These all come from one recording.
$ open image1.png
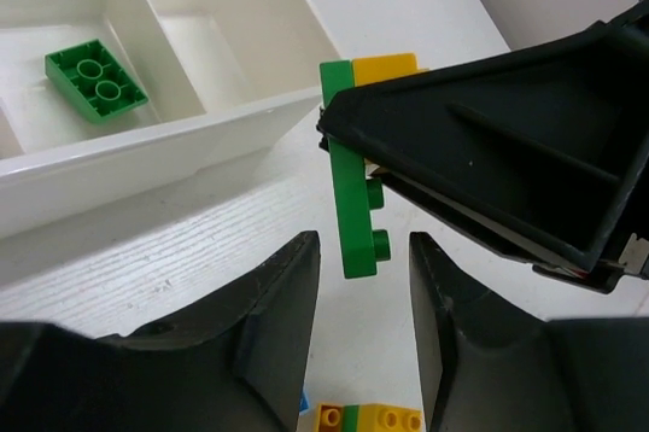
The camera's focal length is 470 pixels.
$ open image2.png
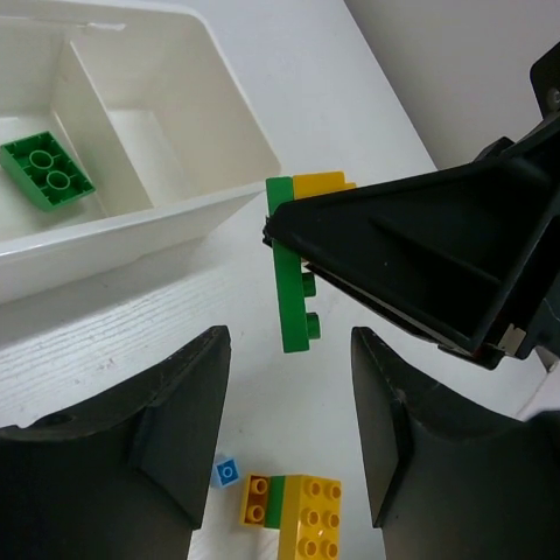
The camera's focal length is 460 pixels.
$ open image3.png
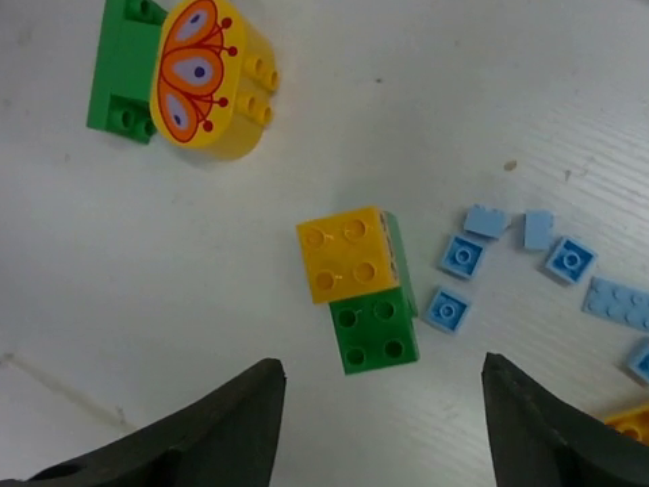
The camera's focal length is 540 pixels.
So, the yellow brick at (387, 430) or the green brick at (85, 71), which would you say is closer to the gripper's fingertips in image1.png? the yellow brick
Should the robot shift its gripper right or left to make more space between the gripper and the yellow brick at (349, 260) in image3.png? right
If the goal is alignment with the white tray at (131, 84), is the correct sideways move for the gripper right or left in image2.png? left
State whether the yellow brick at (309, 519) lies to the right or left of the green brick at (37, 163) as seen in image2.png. right
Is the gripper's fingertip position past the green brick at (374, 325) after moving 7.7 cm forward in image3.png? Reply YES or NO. YES
